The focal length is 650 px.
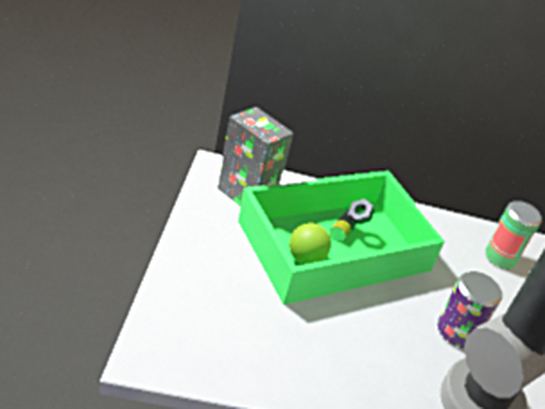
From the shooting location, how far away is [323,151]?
167.9 centimetres

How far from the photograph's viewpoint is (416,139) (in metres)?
1.614

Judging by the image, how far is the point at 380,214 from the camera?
1250mm

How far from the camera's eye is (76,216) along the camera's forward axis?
214.8 cm

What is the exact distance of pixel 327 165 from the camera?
1.705 metres

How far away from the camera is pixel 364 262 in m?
1.047

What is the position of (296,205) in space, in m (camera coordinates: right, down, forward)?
(0.046, 0.001, 1.184)

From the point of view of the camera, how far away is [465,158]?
1.628 meters

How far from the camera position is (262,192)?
1127mm

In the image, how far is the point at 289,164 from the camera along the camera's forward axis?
171.9 cm
